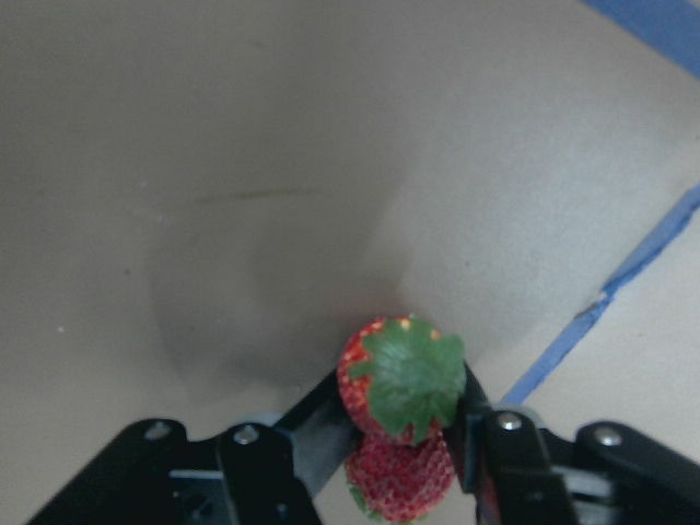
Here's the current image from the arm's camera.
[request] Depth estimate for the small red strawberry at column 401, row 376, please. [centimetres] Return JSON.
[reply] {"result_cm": 12.4}
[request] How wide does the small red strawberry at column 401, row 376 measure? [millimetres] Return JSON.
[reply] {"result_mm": 31}
